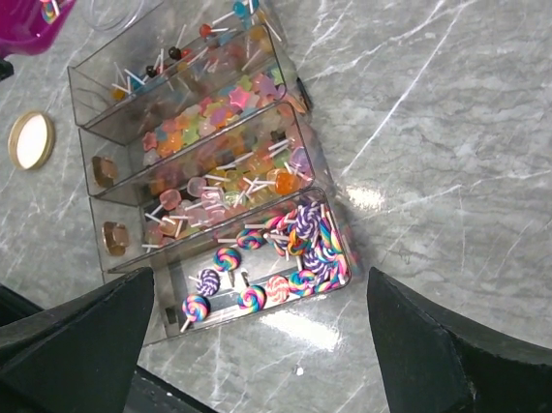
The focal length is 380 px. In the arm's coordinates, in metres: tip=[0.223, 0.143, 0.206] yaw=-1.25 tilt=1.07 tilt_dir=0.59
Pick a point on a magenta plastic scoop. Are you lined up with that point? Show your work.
Magenta plastic scoop: pixel (14, 26)
Spot straight below the gripper: (353, 279)
Gap right in the image ≈ -0.324 m
Gap up in the image ≈ 0.254 m
Image right, in the arm's axes = (cos(yaw), sin(yaw)) = (cos(-1.25), sin(-1.25)) = (0.315, -0.949)
Image up, in the arm's axes = (-sin(yaw), cos(yaw)) = (0.949, 0.315)
Move = gap right × image right + gap up × image up = -0.324 × (0.315, -0.949) + 0.254 × (0.949, 0.315) = (0.139, 0.387) m
Target = tip + move = (0.223, 0.143) + (0.139, 0.387) = (0.362, 0.530) m
Length of the move = √(0.139² + 0.387²) = 0.411 m
Lined up (within 0.02 m)? 0.411 ≥ 0.02, so no
